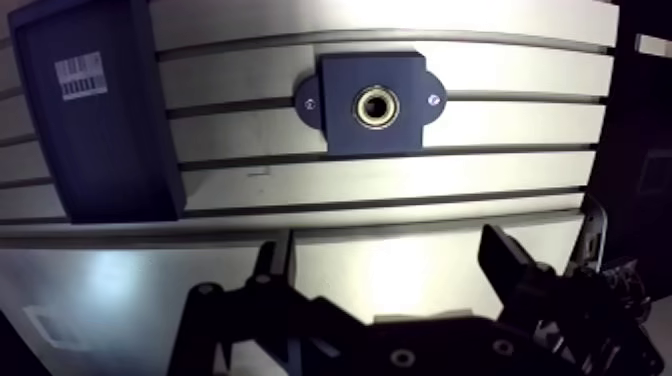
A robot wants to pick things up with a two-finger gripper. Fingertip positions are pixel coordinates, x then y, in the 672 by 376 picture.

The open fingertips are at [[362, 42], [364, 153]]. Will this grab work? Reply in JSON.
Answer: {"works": true}

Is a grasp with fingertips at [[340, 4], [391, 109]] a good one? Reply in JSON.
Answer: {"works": false, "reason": "finger_hits_object"}

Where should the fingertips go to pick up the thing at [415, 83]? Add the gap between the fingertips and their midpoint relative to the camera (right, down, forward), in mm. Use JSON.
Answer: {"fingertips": [[307, 69], [425, 48]], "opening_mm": 90, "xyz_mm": [34, -99, 270]}

